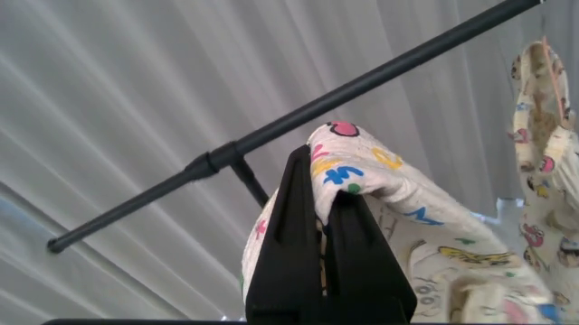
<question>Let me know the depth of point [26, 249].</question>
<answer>Approx. 121 cm</answer>
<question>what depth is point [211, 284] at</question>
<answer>Approx. 146 cm</answer>
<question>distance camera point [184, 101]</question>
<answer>Approx. 98 cm</answer>
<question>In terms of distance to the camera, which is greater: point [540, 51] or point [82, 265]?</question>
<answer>Point [82, 265]</answer>
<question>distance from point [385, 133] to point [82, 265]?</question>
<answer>Approx. 143 cm</answer>
